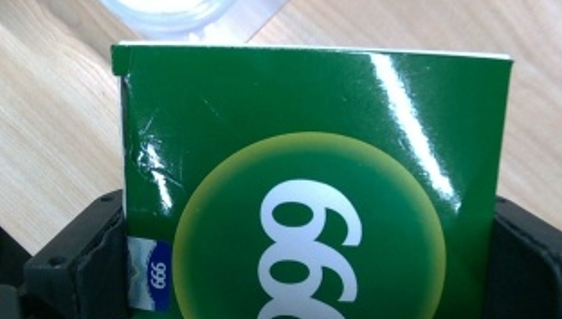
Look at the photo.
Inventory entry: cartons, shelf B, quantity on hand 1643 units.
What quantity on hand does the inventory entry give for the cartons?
The entry gives 1643 units on hand.
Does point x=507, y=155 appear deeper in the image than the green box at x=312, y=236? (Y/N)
Y.
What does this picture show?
A green box with a lighter-edged circle and white digits on its front sits between two black gripper fingers, above a light wood-grain surface.
